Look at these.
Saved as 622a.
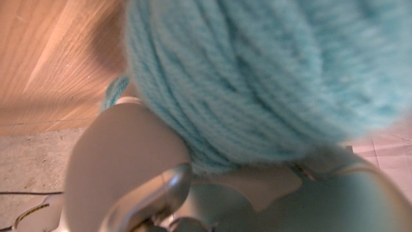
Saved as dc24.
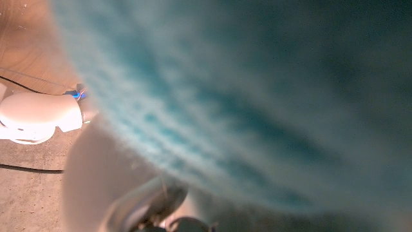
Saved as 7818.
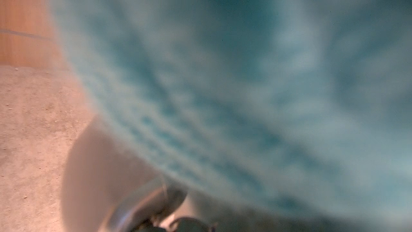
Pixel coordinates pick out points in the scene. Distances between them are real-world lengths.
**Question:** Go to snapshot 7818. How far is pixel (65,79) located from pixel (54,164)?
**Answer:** 41.1 cm

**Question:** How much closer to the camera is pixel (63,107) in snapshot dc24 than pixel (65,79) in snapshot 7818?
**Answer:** 49.1 cm

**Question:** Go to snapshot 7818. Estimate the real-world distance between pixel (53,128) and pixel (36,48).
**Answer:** 33.3 cm

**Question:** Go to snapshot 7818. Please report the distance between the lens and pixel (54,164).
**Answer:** 68.0 cm

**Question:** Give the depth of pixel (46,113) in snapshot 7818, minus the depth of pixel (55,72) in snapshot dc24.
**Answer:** 15.7 cm

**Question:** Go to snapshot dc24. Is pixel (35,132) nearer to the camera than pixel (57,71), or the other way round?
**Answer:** pixel (35,132)

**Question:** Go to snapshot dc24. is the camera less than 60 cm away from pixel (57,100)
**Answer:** yes

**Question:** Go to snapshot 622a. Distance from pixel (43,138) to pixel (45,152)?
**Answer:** 6.0 cm

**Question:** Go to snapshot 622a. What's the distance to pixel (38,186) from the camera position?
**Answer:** 61.9 cm

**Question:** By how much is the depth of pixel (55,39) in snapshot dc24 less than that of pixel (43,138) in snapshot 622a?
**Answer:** 25.8 cm

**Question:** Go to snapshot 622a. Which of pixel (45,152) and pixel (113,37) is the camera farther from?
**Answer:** pixel (45,152)

